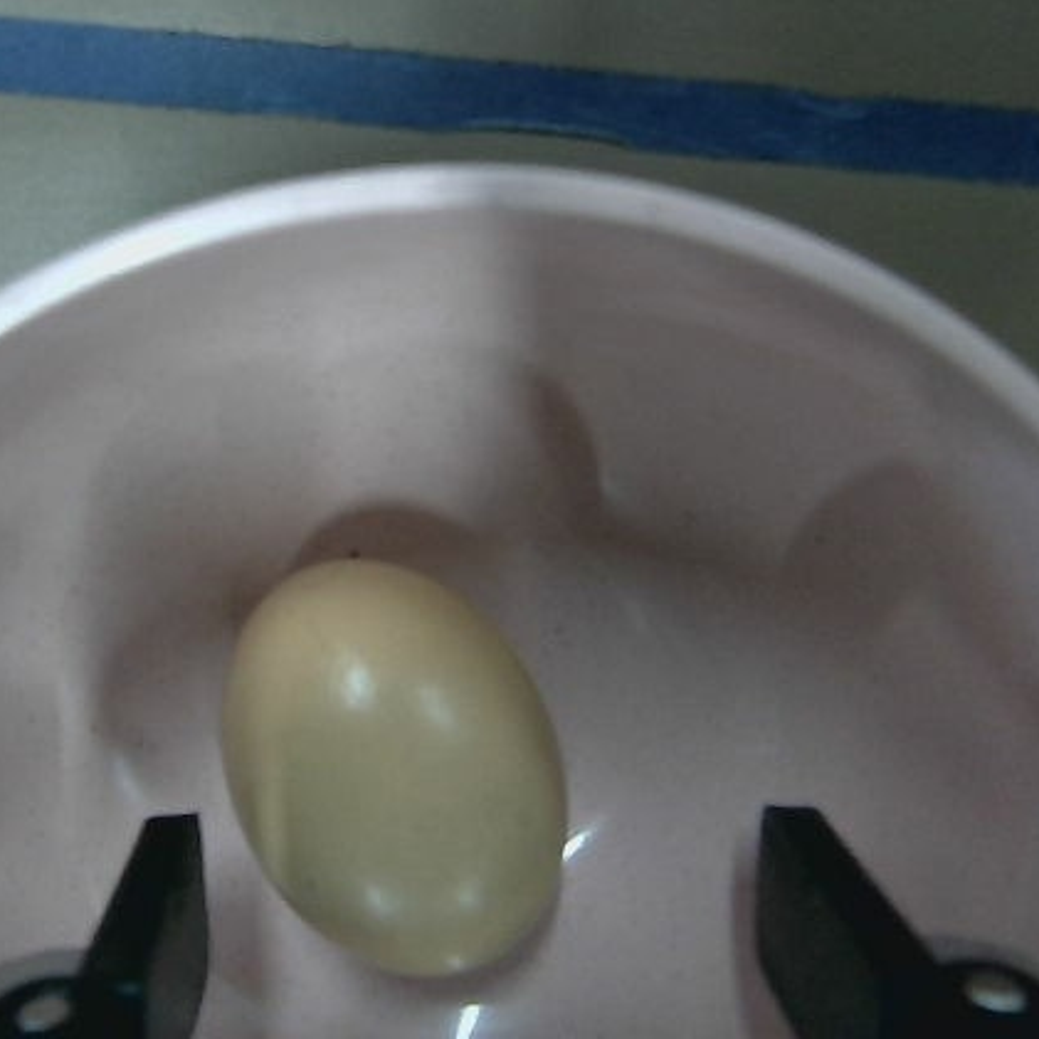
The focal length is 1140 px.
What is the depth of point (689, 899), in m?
0.17
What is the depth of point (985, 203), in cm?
15.8
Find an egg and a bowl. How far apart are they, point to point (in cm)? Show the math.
Egg: at (388, 736), depth ~ 13.8 cm
Bowl: at (800, 551), depth ~ 14.4 cm
Difference in the image plane ~ 5.6 cm
Depth difference = 14.4 - 13.8 = 0.6 cm
Distance = sqrt(difference in the image plane**2 + depth difference**2) = sqrt(5.6**2 + 0.6**2) = 5.6 cm
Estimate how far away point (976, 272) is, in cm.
16.0
